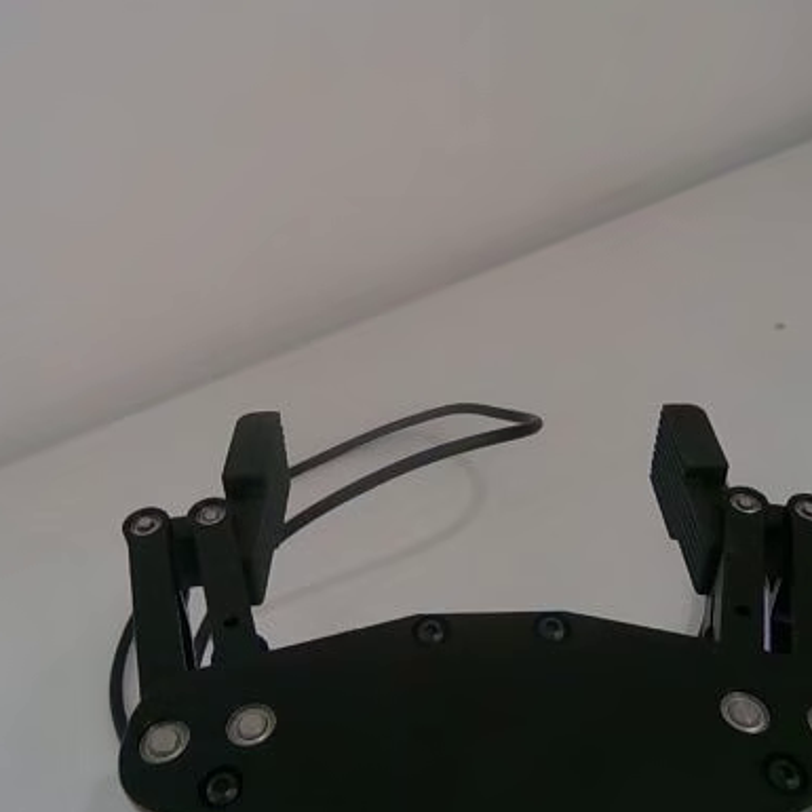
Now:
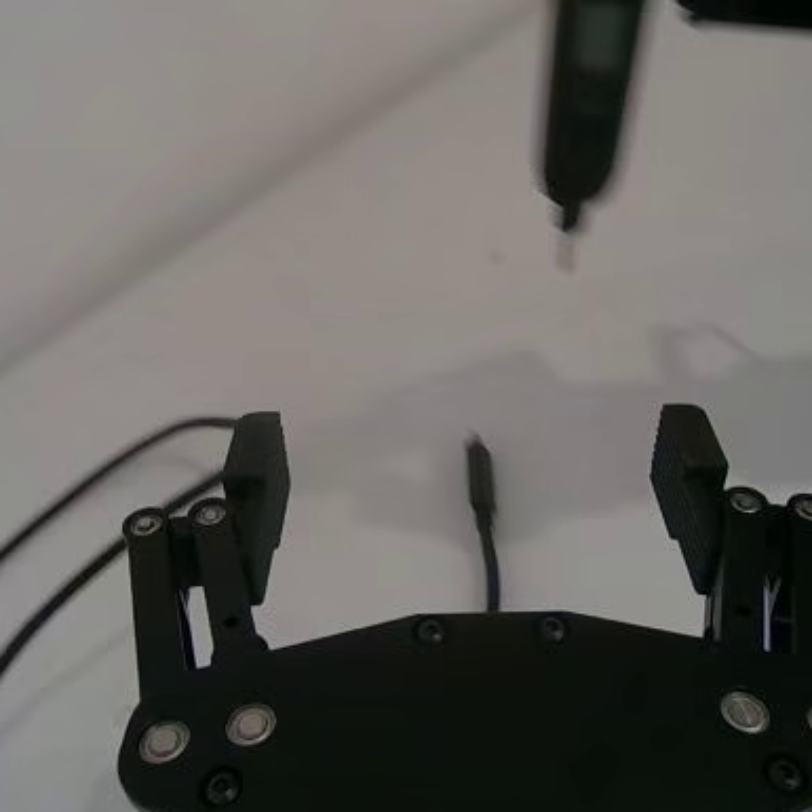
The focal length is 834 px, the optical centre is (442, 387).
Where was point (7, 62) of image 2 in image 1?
[329, 55]
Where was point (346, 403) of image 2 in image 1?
[575, 399]
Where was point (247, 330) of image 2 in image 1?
[491, 321]
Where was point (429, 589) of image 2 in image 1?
[631, 580]
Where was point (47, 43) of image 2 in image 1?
[364, 42]
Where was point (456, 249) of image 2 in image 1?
[705, 275]
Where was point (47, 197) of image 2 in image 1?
[339, 176]
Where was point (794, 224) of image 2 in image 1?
out of view
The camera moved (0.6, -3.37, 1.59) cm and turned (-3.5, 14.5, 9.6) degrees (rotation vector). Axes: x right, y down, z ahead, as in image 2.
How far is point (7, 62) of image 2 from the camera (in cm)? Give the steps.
In image 1: (329, 55)
Lens distortion: small
Corrected for the turn = (329, 55) rotated by (3.5, -14.5, -9.6) degrees = (29, 10)
Parallax in y = 10 - 62 = -52 px
Pixels from centre = 10 - 387 = -377 px
Depth = (focal length * move down - pixels from centre * move ahead) / parallax = (834 * (-3.37) - (-377) * 1.59) / (-52) = (-2810.58 - (-599.43)) / (-52) = -2211.15 / (-52) = 42.5 cm
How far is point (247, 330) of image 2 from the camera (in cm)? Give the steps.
In image 1: (491, 321)
Lens distortion: small
Corrected for the turn = (491, 321) rotated by (3.5, -14.5, -9.6) degrees = (262, 278)
Parallax in y = 278 - 330 = -52 px
Pixels from centre = 278 - 387 = -109 px
Depth = (focal length * move down - pixels from centre * move ahead) / parallax = (834 * (-3.37) - (-109) * 1.59) / (-52) = (-2810.58 - (-173.31)) / (-52) = -2637.27 / (-52) = 50.7 cm
